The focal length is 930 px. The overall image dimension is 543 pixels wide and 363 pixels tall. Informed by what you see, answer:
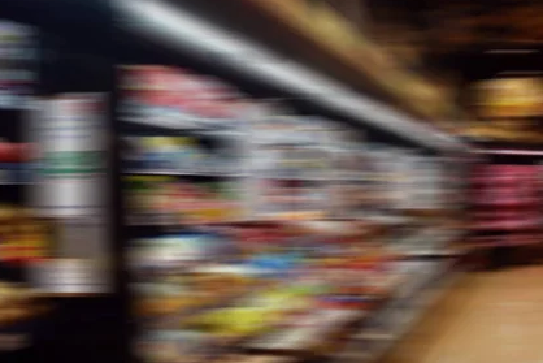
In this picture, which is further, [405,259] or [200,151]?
[405,259]

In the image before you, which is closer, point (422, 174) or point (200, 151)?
point (200, 151)

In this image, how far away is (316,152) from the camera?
4.20 meters

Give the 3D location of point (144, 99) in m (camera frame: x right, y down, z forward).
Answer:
(-0.33, -0.21, 2.42)

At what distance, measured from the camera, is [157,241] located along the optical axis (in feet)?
7.89

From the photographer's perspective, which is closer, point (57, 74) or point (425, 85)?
point (57, 74)

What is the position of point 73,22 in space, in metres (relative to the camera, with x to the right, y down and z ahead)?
(-0.43, -0.35, 2.04)

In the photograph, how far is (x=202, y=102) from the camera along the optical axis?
9.77 feet

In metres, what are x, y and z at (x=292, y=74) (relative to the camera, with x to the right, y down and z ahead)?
(0.08, -0.41, 3.63)

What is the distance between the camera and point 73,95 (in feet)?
6.74

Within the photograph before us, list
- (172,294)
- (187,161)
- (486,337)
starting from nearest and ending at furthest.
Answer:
(172,294) → (187,161) → (486,337)

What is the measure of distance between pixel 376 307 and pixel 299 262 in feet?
4.06

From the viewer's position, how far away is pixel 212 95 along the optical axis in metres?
3.07

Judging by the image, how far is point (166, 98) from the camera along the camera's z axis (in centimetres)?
268

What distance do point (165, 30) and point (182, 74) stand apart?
1.20 ft

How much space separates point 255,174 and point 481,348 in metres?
2.67

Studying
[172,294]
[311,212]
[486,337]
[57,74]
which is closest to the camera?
[57,74]

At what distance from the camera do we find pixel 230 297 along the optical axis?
308 cm

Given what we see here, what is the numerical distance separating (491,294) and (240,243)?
5.11m

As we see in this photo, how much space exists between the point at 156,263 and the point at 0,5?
0.72m

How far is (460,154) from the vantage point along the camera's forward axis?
29.6 ft

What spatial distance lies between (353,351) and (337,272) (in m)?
0.38

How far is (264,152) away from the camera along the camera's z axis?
3460mm
